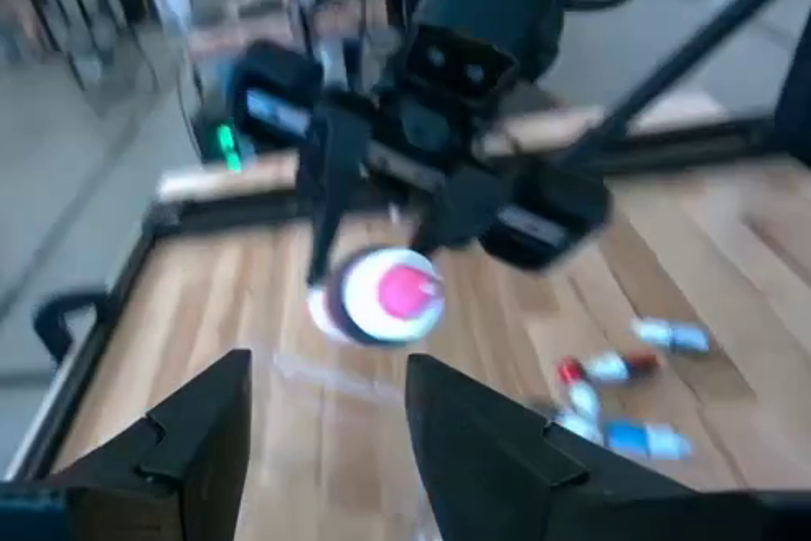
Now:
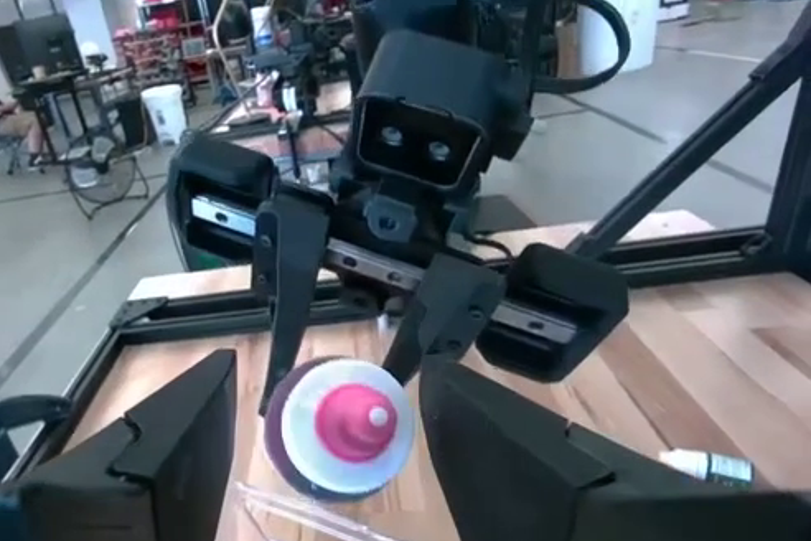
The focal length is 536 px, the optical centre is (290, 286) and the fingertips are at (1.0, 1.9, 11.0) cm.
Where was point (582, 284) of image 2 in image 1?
[572, 195]
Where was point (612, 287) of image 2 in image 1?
[596, 198]
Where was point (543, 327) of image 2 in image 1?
[539, 230]
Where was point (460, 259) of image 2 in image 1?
[479, 170]
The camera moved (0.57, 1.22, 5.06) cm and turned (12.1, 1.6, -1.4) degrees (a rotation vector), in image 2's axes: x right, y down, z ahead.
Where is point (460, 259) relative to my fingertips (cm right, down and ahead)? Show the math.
Same point in image 1: (479, 170)
Lens distortion: small
With the camera's turn undone = (479, 170) rotated by (-12.1, -1.6, 1.4) degrees = (460, 290)
Shift in y = 290 − 259 = 31 px
Pixels from centre = 290 − 286 = 4 px
Depth = (focal length × move down − pixels from centre × move ahead) ÷ shift = (536 × 1.22 − 4 × 5.06) ÷ 31 = (653.92 − 20.24) ÷ 31 = 633.68 ÷ 31 = 20.4 cm
Right of the camera = (x − centre x) × depth ÷ focal length = (460 − 290) × 20.4 ÷ 536 = 6.5 cm
Down from the camera = (y − centre y) × depth ÷ focal length = (259 − 286) × 20.4 ÷ 536 = -1.0 cm
Offset = (right, down, depth) − fingertips = (6.5, -1.0, 20.4) − (1.0, 1.9, 11.0) = (5.5, -2.9, 9.4) cm
Between the fingers? no
